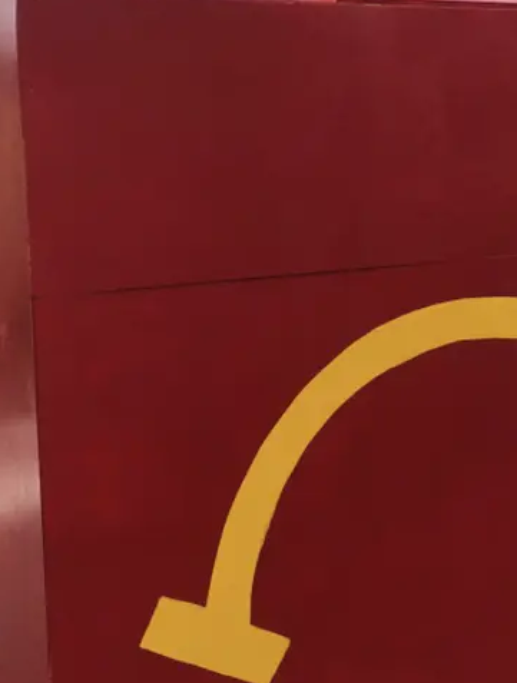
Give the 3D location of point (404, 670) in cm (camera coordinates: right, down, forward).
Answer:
(23, 51, 155)

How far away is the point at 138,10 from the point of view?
1.23 metres

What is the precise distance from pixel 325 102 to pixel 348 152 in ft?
0.26

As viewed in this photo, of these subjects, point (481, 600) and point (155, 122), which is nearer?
point (155, 122)

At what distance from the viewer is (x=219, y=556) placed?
139cm

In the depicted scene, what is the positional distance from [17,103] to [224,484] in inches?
22.9

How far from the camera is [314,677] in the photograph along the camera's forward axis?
148 centimetres

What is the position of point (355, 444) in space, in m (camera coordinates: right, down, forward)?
(0.15, 0.15, 1.46)

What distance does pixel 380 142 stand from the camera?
139 cm

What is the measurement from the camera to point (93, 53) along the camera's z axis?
1220 millimetres

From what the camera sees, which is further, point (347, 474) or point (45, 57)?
point (347, 474)

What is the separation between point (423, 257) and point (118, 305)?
0.47 metres

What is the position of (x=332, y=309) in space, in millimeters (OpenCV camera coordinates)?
(108, -46, 1403)

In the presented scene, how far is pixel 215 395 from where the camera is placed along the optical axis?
136 cm

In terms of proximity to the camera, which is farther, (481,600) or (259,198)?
(481,600)

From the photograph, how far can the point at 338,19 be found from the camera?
133cm

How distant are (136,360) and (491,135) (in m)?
0.65

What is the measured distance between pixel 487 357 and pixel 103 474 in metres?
0.62

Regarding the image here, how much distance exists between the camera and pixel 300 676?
1.47 meters

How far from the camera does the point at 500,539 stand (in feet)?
5.21

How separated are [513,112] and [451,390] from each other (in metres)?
0.45
